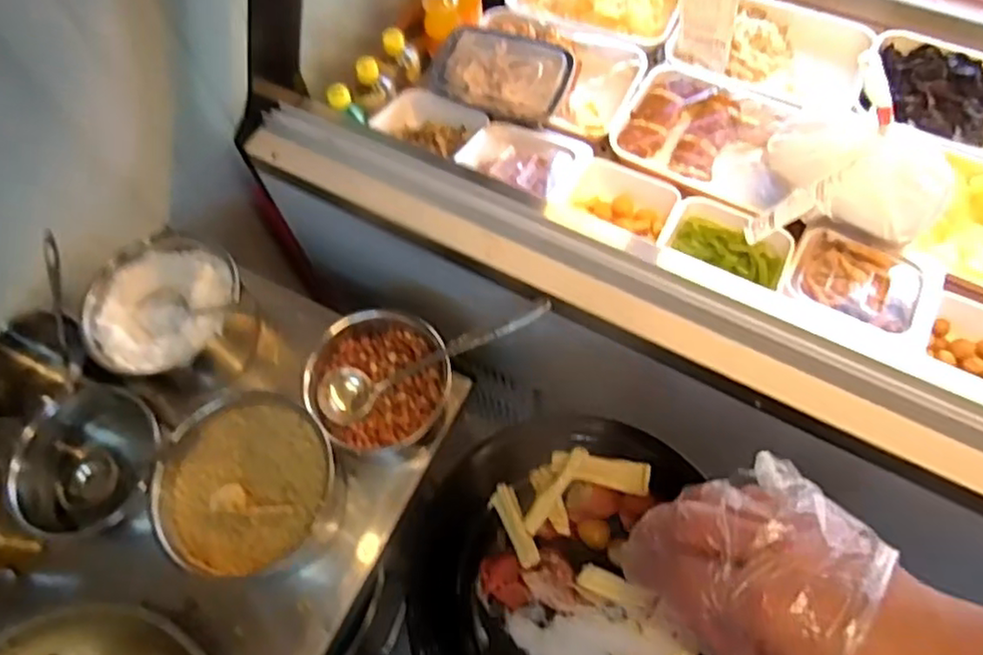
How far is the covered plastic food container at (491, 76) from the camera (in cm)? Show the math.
Endpoints: (432, 58), (567, 90)
Actual size ~ 21.6 cm
Size in pixels = sqrt((567 - 432)**2 + (90 - 58)**2) = 139 px
Focal length ~ 660 px
Depth = focal length * actual size / size in pixels = 660 * 21.6 / 139 = 102.6 cm
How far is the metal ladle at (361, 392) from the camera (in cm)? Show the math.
Endpoints: (326, 421), (544, 300)
Actual size ~ 26.9 cm
Size in pixels = sqrt((544 - 326)**2 + (421 - 300)**2) = 249 px
Depth = focal length * actual size / size in pixels = 660 * 26.9 / 249 = 71.3 cm
